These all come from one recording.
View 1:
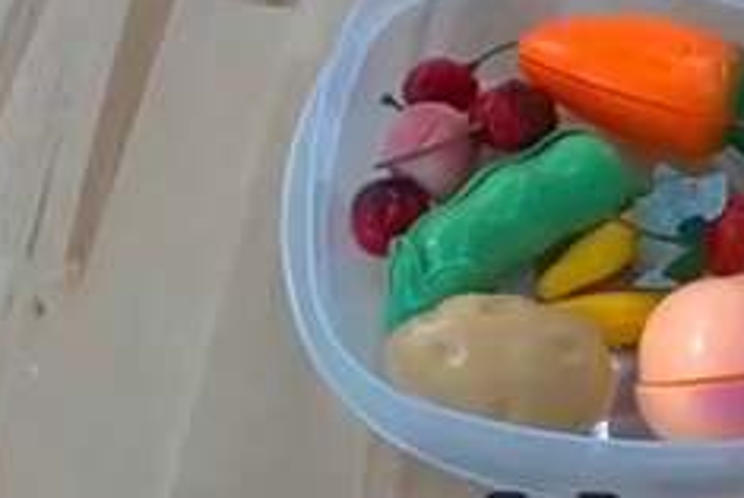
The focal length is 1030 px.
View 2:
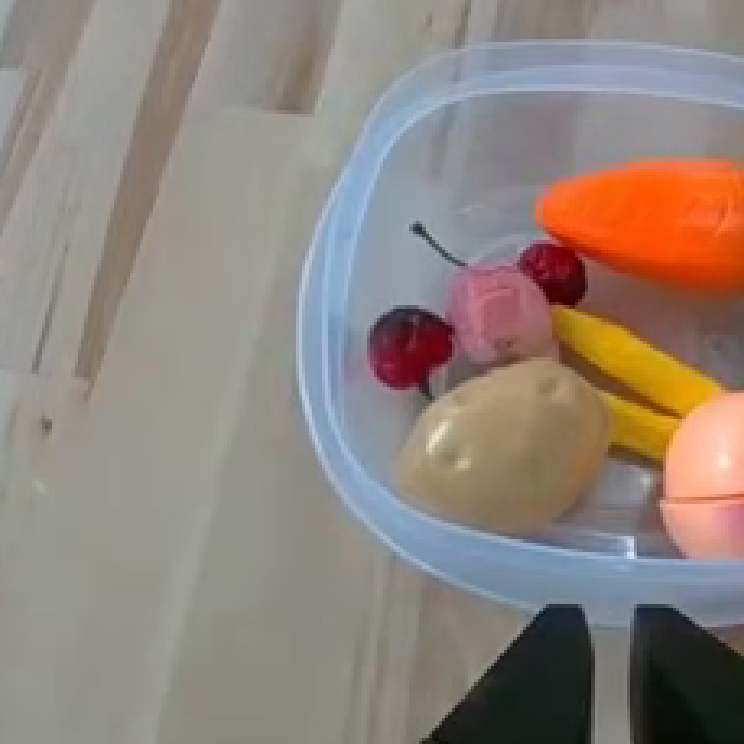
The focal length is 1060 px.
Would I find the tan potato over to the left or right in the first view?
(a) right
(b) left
a
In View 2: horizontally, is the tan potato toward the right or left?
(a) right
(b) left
a
